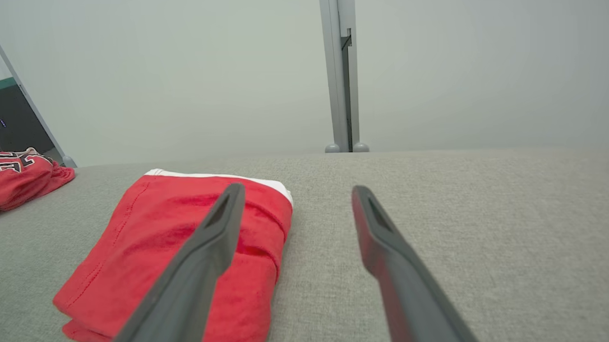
the point at column 130, row 183 distance from viewpoint - 40cm
d(the point at column 541, row 218, the point at column 130, row 183) - 49cm
est. distance the point at column 545, row 212 to the point at column 452, row 13 - 44cm
the point at column 27, row 33 camera distance - 73cm
the point at column 27, row 33 / the point at column 376, row 18 distance - 95cm
more distant: the point at column 545, row 212 or the point at column 452, row 13 - the point at column 452, row 13
the point at column 541, row 218 depth - 23cm
